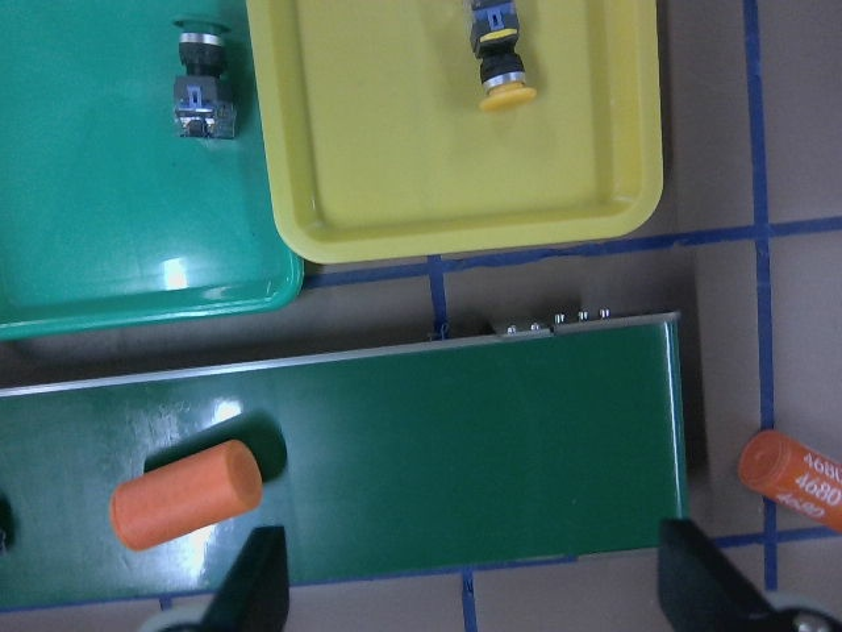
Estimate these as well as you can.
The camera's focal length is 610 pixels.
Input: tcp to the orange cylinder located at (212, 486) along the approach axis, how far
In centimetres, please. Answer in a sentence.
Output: Looking down the gripper's axis, the fingertips are behind the orange cylinder located at (212, 486) by 21.5 cm.
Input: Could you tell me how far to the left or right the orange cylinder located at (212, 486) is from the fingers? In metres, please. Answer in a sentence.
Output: The lateral offset of the orange cylinder located at (212, 486) from the gripper fingertips is 0.144 m to the left.
